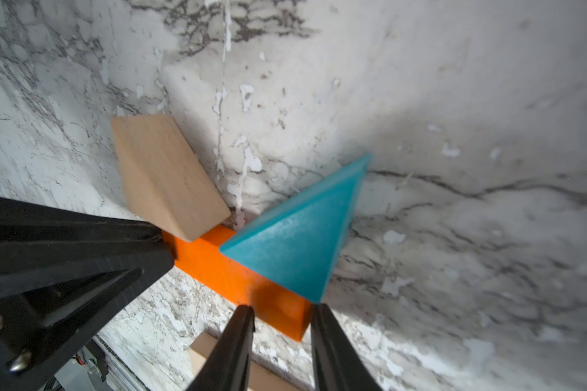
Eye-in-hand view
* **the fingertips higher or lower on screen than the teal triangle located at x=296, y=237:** lower
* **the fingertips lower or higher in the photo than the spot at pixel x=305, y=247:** lower
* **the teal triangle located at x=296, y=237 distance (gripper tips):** 5.1 centimeters
